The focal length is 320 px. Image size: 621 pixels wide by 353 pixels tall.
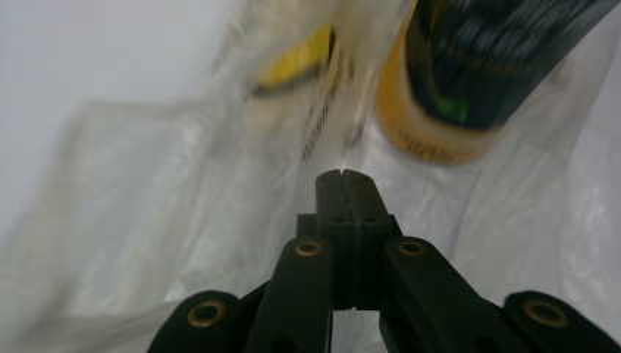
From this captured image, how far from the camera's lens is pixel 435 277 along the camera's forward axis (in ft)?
0.20

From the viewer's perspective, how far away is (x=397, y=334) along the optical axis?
0.221ft

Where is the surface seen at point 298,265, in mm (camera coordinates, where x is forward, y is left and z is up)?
(66, 2, -18)

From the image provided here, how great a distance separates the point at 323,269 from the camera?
64 millimetres

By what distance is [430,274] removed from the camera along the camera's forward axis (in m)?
0.06

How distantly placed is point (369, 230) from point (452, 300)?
0.03 m

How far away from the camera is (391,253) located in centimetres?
7.0

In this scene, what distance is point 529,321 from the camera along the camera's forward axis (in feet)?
0.17

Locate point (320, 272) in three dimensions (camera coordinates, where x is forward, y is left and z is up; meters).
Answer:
(0.063, -0.002, -0.019)

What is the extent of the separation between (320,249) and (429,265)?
2.3cm

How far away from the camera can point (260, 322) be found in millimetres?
52

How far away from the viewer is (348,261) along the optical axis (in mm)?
79

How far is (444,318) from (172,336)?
0.145ft

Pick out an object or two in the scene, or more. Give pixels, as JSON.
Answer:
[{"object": "bottle", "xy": [454, 94]}]
